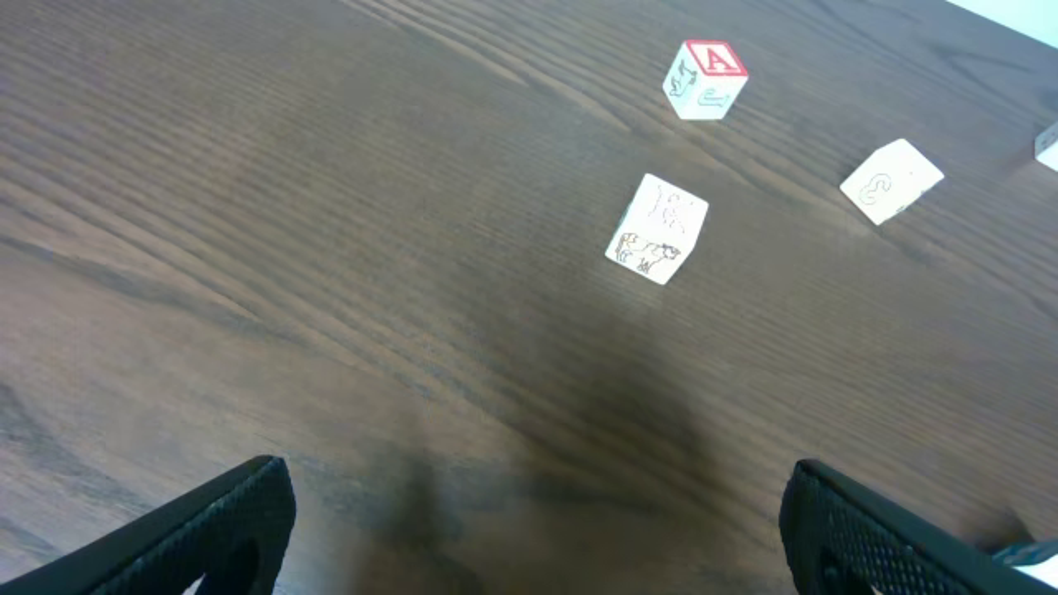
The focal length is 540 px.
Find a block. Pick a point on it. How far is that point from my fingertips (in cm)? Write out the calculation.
Where the fingertips would meet: pixel (527, 488), depth ≈ 9.5 cm
Block: pixel (658, 228), depth ≈ 21.9 cm
Forward = object depth - fingertip depth = 21.9 - 9.5 = 12.4 cm
Right of the fingertips ≈ 5.2 cm
Down from the fingertips ≈ -6.2 cm
Straight-line distance = √(forward² + right² + down²) = √(12.4² + 5.2² + (-6.2)²) = 14.8 cm
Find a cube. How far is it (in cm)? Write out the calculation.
Position in the image: (898, 174)
Edges: (868, 158), (912, 202)
Span in pixels = √((912 - 868)² + (202 - 158)²) = 62 px
Real span ≈ 3.2 cm
Depth = focal length × real span / span in pixels = 540 × 3.2 / 62 = 27.9 cm
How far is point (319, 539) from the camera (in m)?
0.163
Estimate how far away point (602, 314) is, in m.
0.226
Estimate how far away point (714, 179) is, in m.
0.285
